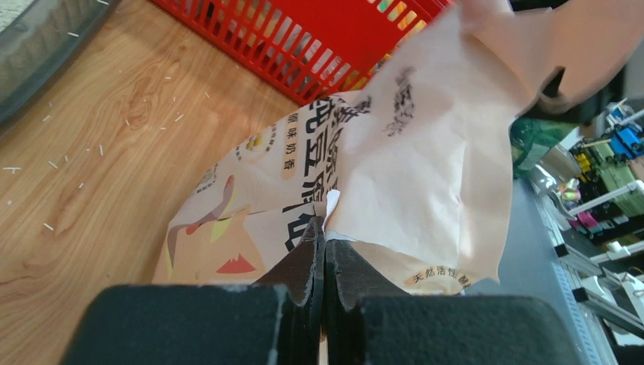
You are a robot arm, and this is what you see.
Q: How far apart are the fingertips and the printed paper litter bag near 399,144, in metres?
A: 0.048 m
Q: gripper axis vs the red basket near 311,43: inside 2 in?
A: No
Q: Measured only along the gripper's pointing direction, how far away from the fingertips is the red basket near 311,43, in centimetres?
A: 32.5 cm
